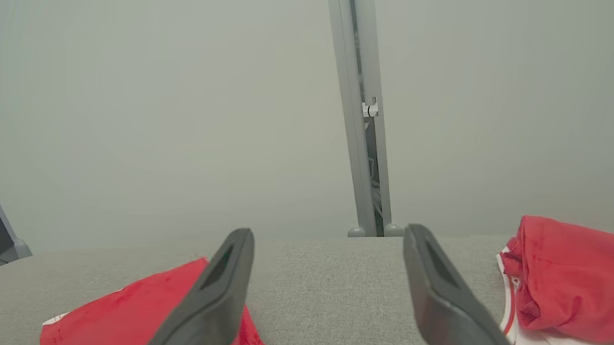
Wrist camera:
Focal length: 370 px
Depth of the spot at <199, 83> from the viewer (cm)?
Roughly 75.4 centimetres.
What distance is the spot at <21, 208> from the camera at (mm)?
Close to 993 millimetres.
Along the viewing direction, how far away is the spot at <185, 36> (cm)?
The depth is 73.0 centimetres.
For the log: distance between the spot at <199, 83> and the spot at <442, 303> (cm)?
Around 74.5 centimetres.
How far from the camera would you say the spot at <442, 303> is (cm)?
Roughly 7.7 centimetres from the viewpoint.
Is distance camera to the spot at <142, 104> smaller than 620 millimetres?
No
